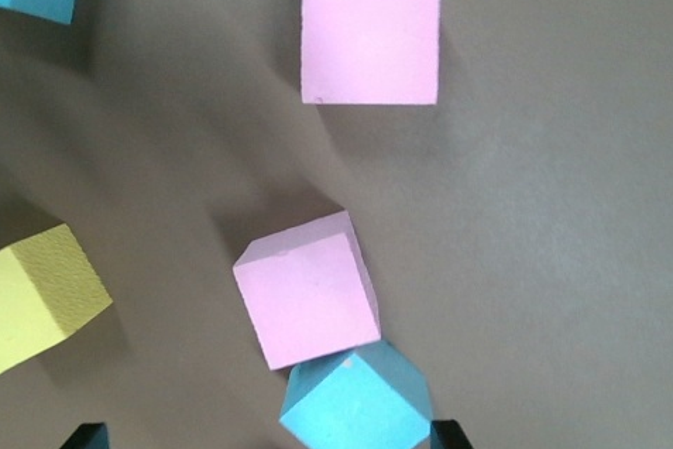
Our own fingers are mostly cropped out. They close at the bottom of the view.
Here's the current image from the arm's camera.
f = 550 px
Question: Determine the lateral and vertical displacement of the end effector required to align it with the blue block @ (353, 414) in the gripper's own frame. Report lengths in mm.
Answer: Go 37 mm to the right and 52 mm down.

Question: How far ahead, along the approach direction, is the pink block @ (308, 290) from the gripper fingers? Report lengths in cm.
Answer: Still 11.3 cm.

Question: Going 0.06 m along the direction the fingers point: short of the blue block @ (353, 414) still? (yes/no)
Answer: yes

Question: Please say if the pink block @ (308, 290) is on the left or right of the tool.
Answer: Right!

